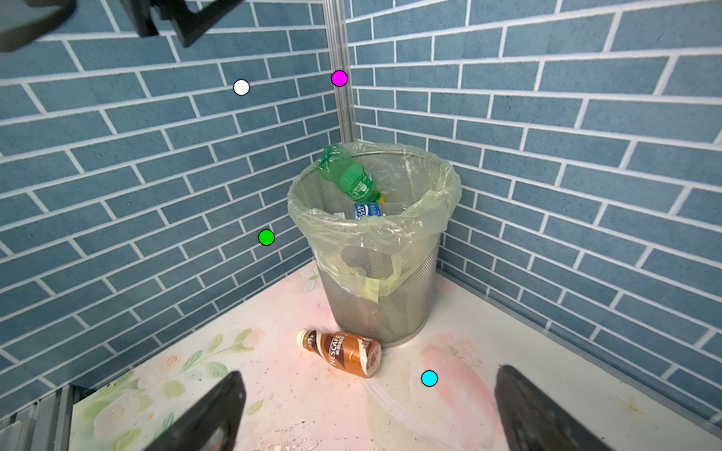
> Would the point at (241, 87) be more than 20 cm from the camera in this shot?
Yes
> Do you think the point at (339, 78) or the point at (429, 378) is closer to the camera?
The point at (429, 378)
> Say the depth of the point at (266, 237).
Approx. 66.9 cm
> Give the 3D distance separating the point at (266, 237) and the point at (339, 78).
Approx. 42.5 cm
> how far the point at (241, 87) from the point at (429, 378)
Approx. 63.7 cm
